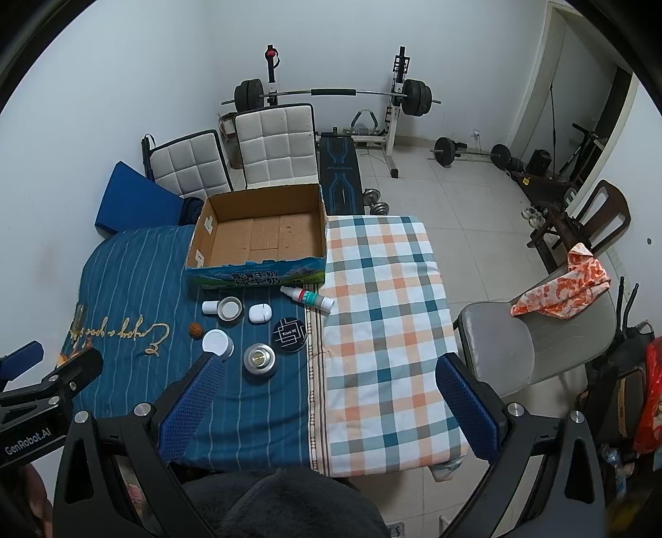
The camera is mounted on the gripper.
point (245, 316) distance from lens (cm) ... 57.7
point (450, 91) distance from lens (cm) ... 164.3
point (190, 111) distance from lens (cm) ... 119.4
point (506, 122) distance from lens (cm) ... 180.7
